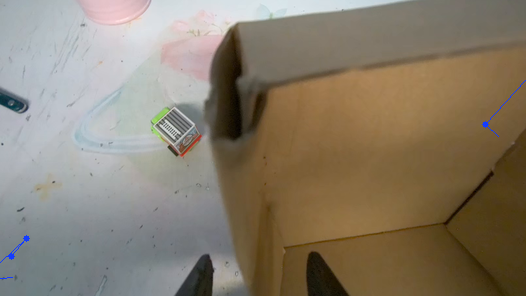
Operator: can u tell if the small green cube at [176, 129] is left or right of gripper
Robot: left
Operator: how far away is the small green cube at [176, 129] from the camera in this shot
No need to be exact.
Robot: approx. 199 millimeters
